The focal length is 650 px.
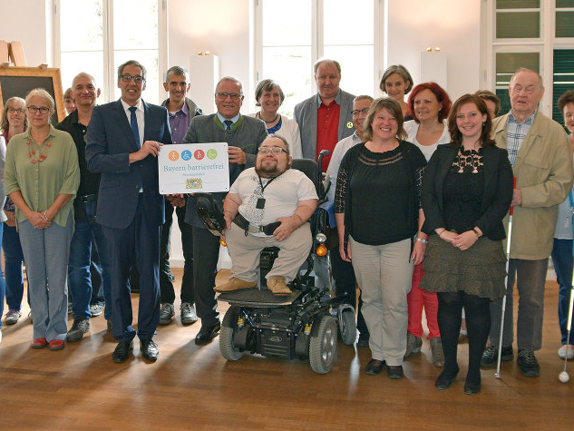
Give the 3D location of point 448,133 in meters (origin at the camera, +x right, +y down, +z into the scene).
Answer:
(0.94, -0.48, 3.85)

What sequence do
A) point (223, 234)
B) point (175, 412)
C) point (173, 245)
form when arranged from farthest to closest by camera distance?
point (173, 245) > point (223, 234) > point (175, 412)

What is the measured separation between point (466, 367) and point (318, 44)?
16.6 feet

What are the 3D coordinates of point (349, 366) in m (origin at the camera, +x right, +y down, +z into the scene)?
(0.38, 0.91, 3.96)

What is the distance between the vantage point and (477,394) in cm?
350

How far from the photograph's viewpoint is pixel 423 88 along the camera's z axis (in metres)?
3.89

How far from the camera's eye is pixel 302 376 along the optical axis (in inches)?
149

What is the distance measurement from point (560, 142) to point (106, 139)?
266 cm

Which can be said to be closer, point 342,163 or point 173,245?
point 342,163

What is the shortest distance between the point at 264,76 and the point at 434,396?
5.45 meters

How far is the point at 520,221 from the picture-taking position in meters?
3.71

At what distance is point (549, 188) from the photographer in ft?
11.8

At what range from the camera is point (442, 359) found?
12.9 ft

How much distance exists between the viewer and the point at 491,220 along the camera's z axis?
11.0ft

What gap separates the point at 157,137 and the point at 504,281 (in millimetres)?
2240

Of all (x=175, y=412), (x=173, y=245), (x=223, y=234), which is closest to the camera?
(x=175, y=412)

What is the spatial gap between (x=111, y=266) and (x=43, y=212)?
59 cm

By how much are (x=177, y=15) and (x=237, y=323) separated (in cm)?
512

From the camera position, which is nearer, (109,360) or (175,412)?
(175,412)

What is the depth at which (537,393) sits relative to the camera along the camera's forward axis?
3534 millimetres

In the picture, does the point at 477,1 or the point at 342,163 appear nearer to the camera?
the point at 342,163

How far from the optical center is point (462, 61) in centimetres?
747

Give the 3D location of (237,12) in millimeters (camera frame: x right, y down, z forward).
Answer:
(-595, -2420, 7768)
